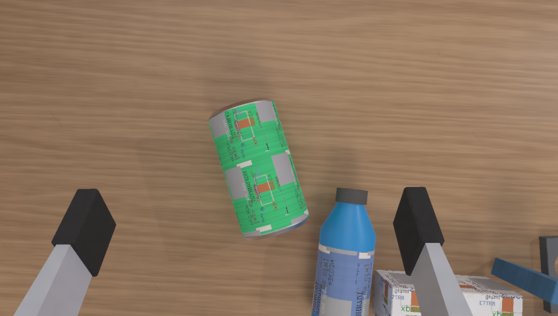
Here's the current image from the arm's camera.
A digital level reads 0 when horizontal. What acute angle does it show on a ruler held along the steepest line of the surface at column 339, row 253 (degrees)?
24 degrees
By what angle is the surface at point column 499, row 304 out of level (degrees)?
0 degrees
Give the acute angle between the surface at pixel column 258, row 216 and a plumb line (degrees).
71 degrees
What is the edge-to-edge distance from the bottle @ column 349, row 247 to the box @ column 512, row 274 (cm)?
12.9 centimetres
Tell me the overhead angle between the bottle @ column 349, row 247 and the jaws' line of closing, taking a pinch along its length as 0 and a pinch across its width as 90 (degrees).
83 degrees
